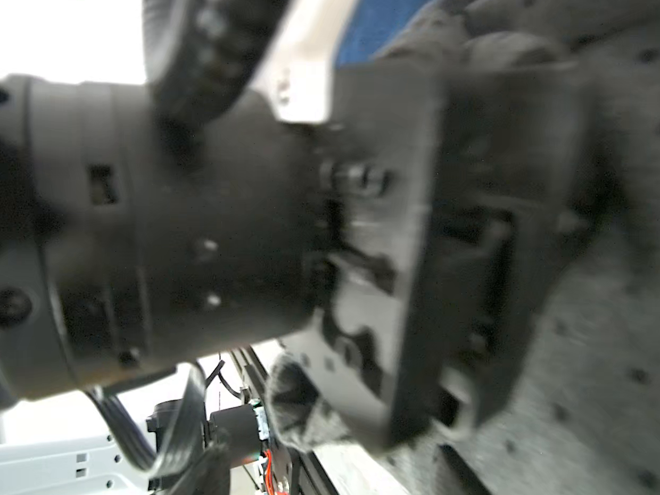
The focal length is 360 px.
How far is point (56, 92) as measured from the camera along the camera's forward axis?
0.189 ft

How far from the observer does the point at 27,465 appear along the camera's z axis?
0.853ft

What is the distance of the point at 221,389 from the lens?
1.704 ft

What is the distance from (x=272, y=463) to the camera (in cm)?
39.4

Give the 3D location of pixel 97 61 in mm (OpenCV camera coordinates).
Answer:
(-367, -272, 573)

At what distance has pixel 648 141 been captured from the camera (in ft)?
0.287

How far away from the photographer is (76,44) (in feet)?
1.831

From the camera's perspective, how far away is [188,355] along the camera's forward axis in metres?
0.075

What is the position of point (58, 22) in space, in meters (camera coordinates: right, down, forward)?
(-0.405, -0.313, 0.545)

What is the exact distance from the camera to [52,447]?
0.911 feet

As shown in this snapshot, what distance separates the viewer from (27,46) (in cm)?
53.4

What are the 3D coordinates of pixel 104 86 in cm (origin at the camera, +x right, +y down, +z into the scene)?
(-3.8, -2.5, 6.2)
